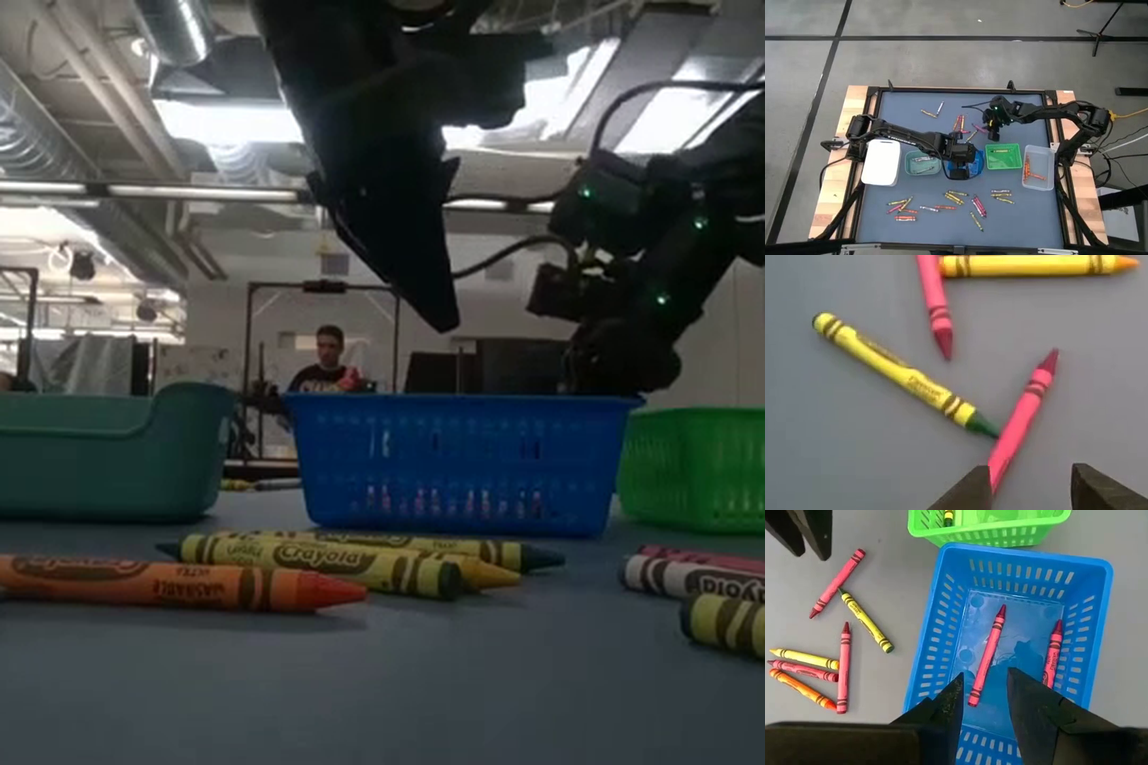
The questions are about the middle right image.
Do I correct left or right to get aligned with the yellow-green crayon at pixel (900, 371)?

left

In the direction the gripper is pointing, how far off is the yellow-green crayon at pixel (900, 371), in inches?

1.9

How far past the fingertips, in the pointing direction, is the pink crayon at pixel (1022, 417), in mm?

39

